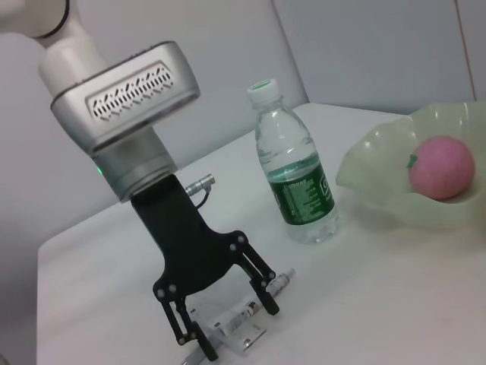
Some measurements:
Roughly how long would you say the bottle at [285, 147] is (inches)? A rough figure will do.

7 in

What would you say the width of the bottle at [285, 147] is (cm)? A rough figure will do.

6 cm

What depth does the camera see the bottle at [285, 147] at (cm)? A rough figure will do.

46 cm

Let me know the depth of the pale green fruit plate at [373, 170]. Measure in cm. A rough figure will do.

52 cm

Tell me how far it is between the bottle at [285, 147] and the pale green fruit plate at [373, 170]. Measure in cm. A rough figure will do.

13 cm

